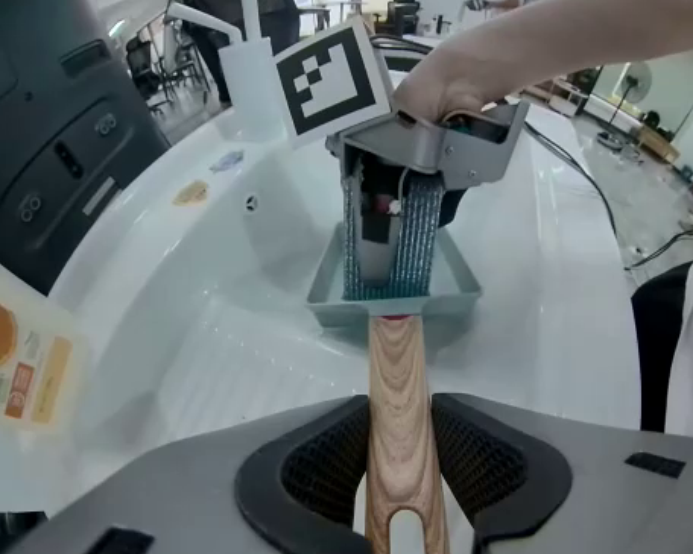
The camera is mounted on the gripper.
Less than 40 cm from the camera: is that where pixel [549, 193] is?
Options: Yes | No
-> Yes
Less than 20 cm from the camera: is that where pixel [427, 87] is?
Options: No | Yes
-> Yes
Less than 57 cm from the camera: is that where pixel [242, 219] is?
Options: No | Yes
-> Yes
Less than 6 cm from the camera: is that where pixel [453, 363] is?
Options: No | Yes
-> No
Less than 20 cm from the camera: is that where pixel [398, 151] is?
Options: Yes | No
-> Yes
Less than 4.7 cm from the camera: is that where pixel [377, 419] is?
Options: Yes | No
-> No
